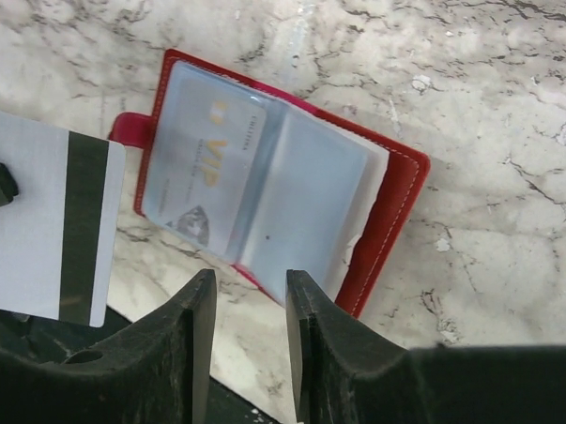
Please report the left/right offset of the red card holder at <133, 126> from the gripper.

2.8in left

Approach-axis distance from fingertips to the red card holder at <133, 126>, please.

Around 4.5in

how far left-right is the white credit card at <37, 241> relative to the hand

3.2in left

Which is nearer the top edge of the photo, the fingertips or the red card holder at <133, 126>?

The red card holder at <133, 126>

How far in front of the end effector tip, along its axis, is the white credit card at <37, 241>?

Around 0.5in

